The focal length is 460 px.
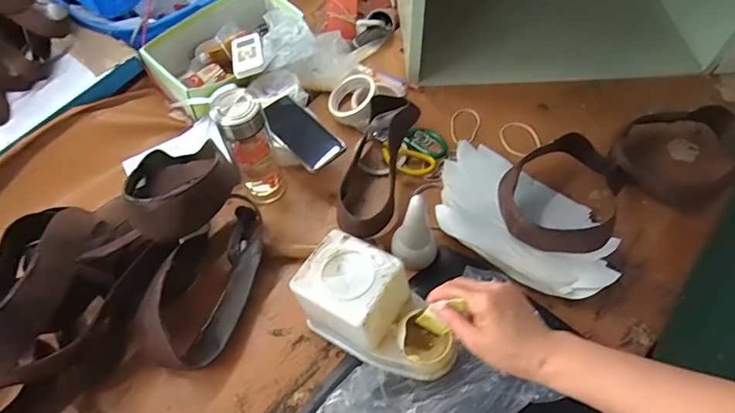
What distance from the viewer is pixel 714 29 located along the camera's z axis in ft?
2.843

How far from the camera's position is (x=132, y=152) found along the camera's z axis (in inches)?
33.14

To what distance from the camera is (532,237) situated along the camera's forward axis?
0.647m

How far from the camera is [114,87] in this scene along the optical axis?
82.8cm

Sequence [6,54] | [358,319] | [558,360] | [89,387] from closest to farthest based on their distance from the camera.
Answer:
[558,360] → [358,319] → [89,387] → [6,54]

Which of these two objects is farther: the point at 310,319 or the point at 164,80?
the point at 164,80

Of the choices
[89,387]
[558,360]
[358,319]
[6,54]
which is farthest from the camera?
[6,54]

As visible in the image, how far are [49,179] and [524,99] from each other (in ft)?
2.817

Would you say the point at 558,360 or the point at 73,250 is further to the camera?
the point at 73,250

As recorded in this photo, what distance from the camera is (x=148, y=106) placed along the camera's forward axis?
847 mm

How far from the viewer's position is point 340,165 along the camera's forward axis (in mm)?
792

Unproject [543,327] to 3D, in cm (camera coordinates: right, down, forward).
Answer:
(17.1, 11.7, 44.4)

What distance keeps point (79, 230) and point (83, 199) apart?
267 mm

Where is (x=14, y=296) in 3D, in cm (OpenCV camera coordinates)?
(-37.9, 9.7, 49.1)

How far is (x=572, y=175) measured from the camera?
767 mm

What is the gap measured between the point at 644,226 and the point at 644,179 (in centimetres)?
7.9

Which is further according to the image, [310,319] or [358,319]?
[310,319]

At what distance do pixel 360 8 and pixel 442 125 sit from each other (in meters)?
0.385

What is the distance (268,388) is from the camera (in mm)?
611

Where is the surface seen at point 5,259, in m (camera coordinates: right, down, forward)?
(-0.451, 0.066, 0.569)

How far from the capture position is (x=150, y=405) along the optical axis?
1.952 feet

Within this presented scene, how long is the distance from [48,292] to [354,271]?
13.90 inches

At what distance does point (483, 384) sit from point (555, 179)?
38.5 centimetres
